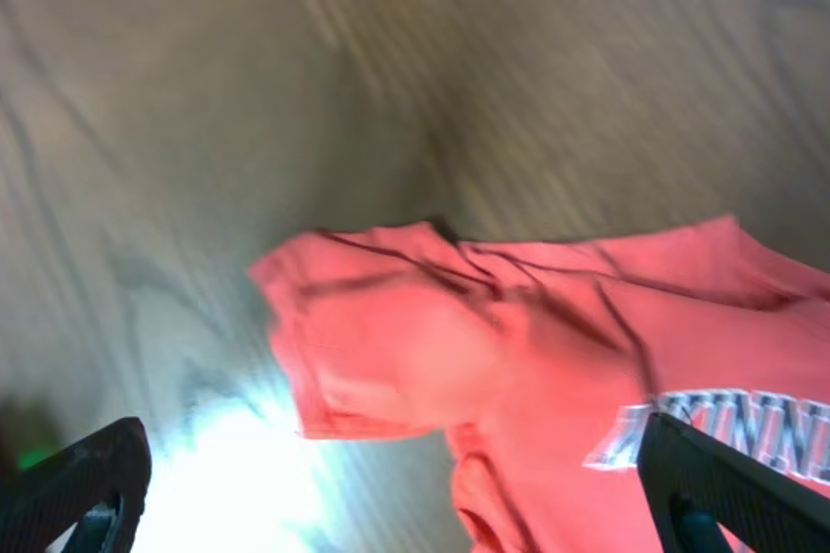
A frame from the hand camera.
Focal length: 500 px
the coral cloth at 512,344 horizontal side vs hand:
Right
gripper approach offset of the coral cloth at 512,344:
7.2 in
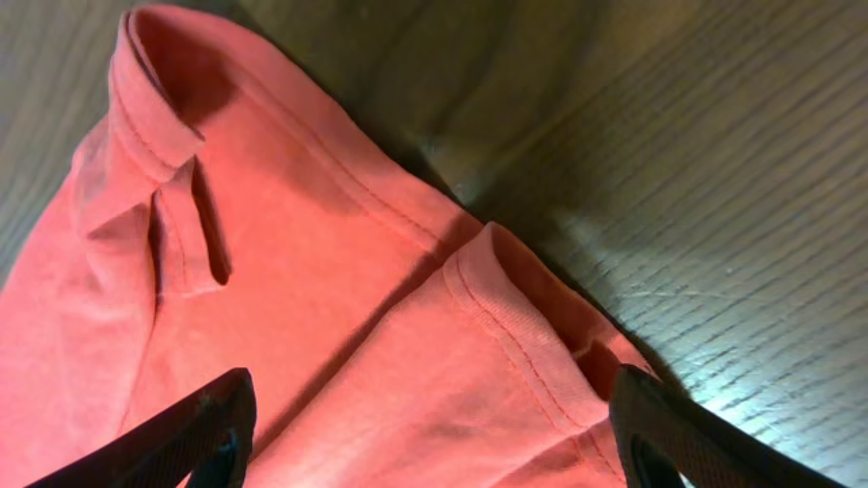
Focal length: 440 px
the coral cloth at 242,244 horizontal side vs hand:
Left
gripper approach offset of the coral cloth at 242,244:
2.8 in
